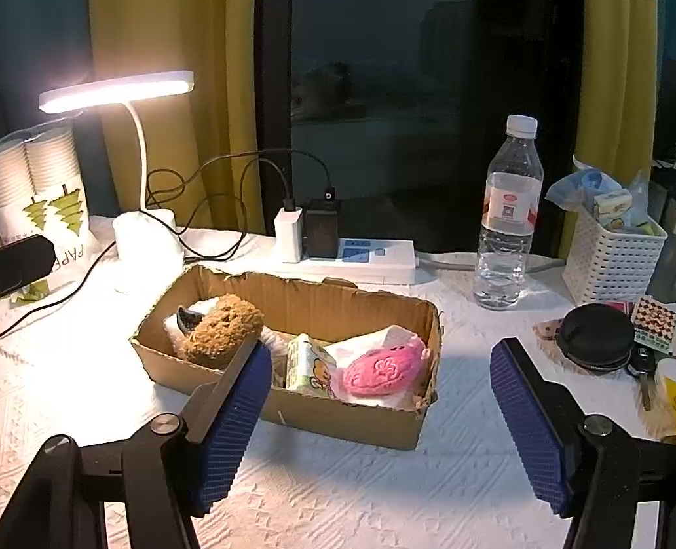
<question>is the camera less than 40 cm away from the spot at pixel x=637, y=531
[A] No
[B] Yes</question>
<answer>B</answer>
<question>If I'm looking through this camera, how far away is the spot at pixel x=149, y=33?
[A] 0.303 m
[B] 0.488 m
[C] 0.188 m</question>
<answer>B</answer>
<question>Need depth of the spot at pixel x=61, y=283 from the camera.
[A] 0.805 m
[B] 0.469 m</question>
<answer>B</answer>
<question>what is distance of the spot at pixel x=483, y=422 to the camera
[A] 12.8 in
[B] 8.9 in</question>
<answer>A</answer>
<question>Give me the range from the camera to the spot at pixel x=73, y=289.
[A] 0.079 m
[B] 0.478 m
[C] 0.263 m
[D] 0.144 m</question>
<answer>B</answer>
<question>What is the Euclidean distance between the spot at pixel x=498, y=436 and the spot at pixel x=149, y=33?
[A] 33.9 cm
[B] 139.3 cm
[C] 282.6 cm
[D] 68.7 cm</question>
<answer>D</answer>
